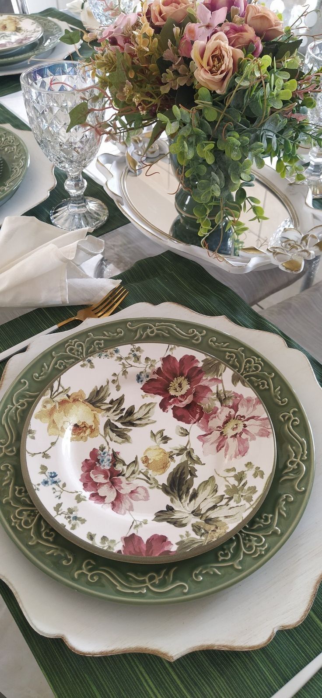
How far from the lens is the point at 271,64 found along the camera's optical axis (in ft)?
2.06

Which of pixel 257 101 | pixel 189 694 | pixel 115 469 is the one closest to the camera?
pixel 189 694

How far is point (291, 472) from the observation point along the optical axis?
1.53ft

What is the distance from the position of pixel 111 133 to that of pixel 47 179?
0.22 metres

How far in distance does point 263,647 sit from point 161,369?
282mm

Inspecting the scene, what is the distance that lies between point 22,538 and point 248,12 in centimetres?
61

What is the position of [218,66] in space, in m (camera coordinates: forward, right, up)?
(0.56, 0.06, 0.30)

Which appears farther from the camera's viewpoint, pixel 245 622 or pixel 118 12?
pixel 118 12

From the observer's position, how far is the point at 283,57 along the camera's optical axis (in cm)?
63

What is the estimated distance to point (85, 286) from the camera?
68 centimetres

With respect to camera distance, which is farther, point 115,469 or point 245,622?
point 115,469

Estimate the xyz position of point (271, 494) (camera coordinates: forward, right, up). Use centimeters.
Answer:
(46, 10, -13)

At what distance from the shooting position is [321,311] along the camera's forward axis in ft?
2.25

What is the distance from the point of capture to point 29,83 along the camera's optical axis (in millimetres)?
761

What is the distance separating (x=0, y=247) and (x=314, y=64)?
1.68 ft

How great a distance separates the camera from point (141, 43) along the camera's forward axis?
1.99ft

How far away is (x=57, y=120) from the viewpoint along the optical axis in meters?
0.73

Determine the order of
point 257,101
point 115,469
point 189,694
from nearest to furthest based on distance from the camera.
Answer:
point 189,694, point 115,469, point 257,101

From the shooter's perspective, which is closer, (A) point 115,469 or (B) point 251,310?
(A) point 115,469

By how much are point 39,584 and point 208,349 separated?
0.94ft

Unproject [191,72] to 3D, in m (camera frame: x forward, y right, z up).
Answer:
(0.61, 0.04, 0.32)

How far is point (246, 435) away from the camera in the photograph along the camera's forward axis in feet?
1.63

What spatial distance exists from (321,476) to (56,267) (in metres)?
0.40
